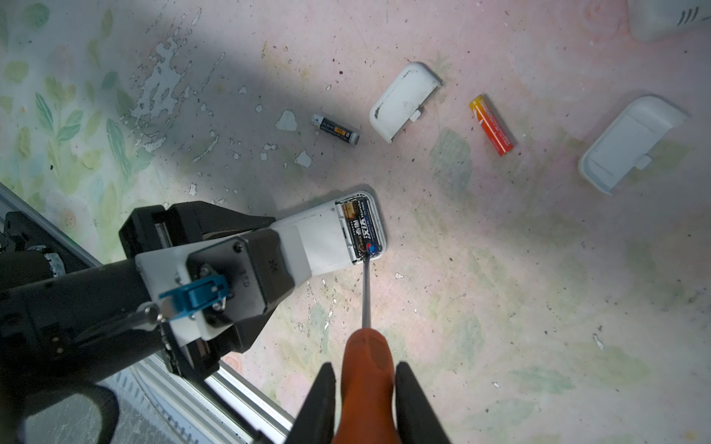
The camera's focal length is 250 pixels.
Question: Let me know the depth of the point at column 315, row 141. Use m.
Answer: About 0.223 metres

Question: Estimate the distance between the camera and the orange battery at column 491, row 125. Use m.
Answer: About 0.178 metres

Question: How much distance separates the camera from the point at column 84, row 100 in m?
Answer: About 0.290 metres

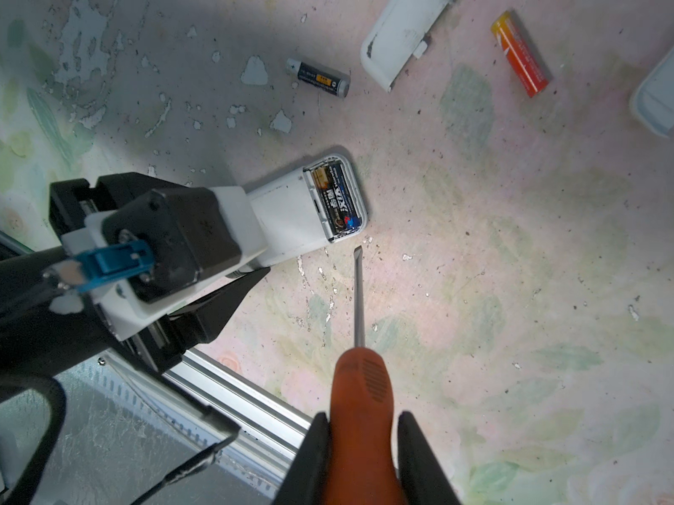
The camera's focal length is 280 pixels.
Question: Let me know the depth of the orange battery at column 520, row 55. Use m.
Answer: About 0.152 metres

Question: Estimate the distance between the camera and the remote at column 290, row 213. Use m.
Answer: About 0.211 metres

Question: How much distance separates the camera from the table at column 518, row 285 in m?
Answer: About 0.188 metres

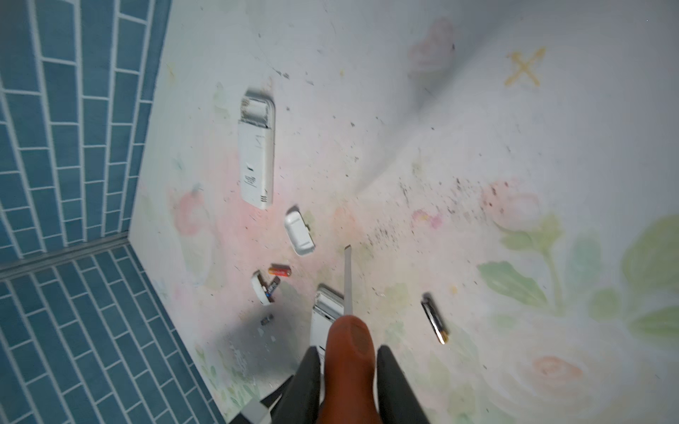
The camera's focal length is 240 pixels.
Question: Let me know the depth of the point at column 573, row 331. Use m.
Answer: About 0.188 metres

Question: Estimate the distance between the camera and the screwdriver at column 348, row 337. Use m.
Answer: About 0.089 metres

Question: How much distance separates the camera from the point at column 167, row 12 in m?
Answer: About 0.385 metres

